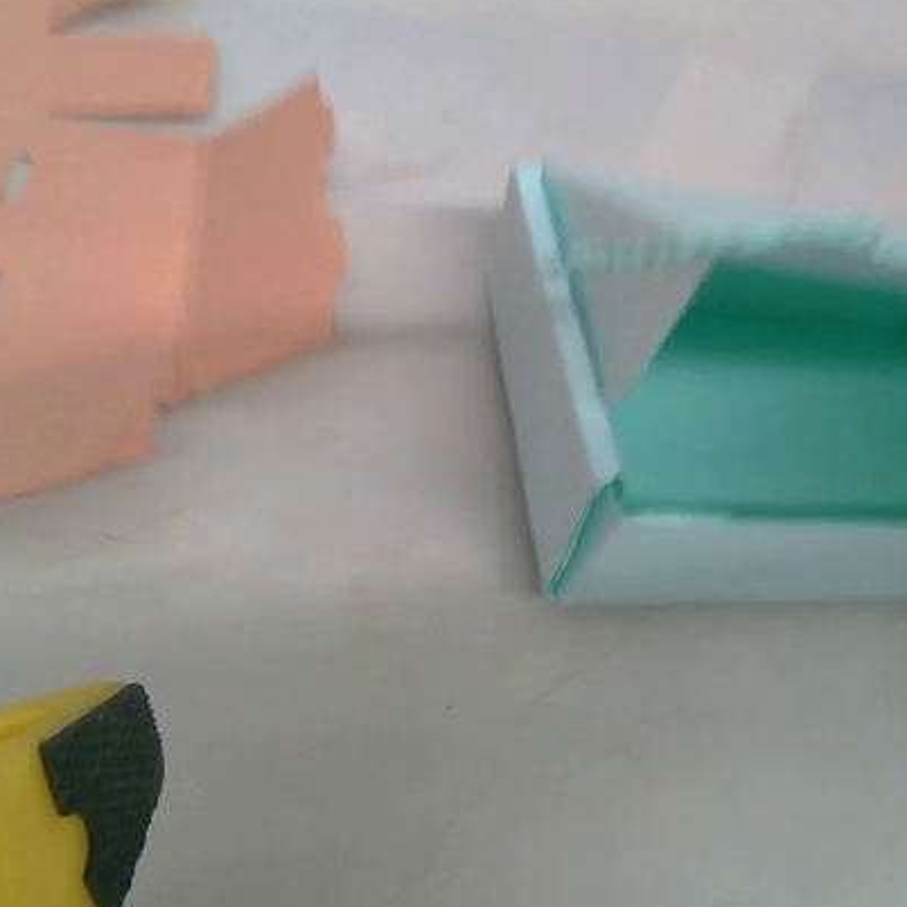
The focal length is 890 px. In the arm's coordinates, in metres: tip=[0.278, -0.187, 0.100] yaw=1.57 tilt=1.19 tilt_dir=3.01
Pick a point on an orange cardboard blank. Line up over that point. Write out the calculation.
Orange cardboard blank: pixel (59, 276)
Where the gripper would land: (427, 903)
Offset right in the image ≈ -0.105 m
Offset up in the image ≈ 0.129 m
Image right, in the arm's axes = (cos(yaw), sin(yaw)) = (cos(1.57), sin(1.57)) = (0.001, 1.000)
Image up, in the arm's axes = (-sin(yaw), cos(yaw)) = (-1.000, 0.001)
Move = offset right * image right + offset up * image up = -0.105 * (0.001, 1.000) + 0.129 * (-1.000, 0.001) = (-0.129, -0.105) m
New position = tip + move = (0.278, -0.187) + (-0.129, -0.105) = (0.149, -0.292) m
Distance to move = sqrt((-0.129)^2 + (-0.105)^2) = 0.166 m
Lined up before the move (within 0.02 m)? 0.166 >= 0.02, so no
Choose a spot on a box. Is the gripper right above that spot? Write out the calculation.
Box: pixel (772, 404)
Where the gripper would land: (427, 903)
Offset right in the image ≈ 0.086 m
Offset up in the image ≈ 0.134 m
Image right, in the arm's axes = (cos(yaw), sin(yaw)) = (cos(1.57), sin(1.57)) = (0.001, 1.000)
Image up, in the arm's axes = (-sin(yaw), cos(yaw)) = (-1.000, 0.001)
Move = offset right * image right + offset up * image up = 0.086 * (0.001, 1.000) + 0.134 * (-1.000, 0.001) = (-0.134, 0.086) m
New position = tip + move = (0.278, -0.187) + (-0.134, 0.086) = (0.144, -0.101) m
Distance to move = sqrt((-0.134)^2 + 0.086^2) = 0.159 m
Lined up (within 0.02 m)? 0.159 >= 0.02, so no
